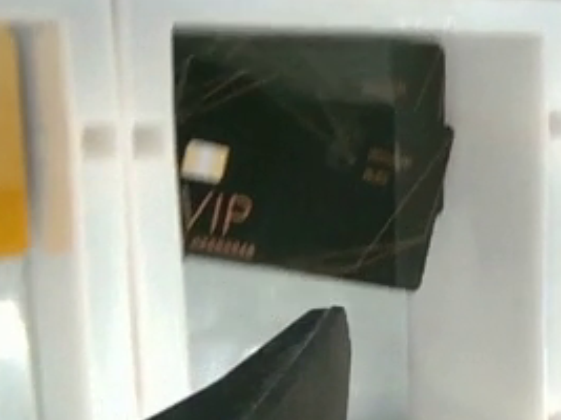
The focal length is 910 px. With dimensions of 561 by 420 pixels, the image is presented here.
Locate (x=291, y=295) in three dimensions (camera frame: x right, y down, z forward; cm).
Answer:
(0.5, 2.8, 30.4)

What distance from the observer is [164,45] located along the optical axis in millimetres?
203

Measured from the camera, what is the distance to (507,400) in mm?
271

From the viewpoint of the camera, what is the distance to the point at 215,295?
29.3 cm

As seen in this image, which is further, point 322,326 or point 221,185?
point 221,185

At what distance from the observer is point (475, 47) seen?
0.866 feet

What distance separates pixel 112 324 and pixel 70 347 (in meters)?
0.03

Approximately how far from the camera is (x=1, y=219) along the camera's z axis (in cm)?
24.2

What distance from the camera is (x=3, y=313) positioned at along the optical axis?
27.3 cm

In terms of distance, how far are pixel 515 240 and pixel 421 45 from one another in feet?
0.22

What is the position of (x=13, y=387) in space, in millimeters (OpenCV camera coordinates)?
(-72, 50, 276)

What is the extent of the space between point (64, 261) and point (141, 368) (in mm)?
30

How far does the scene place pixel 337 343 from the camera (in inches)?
5.35

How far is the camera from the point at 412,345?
317 millimetres

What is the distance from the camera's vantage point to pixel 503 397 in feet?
0.89

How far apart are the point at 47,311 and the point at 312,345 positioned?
0.14 m

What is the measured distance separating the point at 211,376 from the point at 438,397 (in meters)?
0.07

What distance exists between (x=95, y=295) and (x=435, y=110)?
0.12 metres

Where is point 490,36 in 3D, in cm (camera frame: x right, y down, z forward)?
(5.6, -4.6, 23.5)
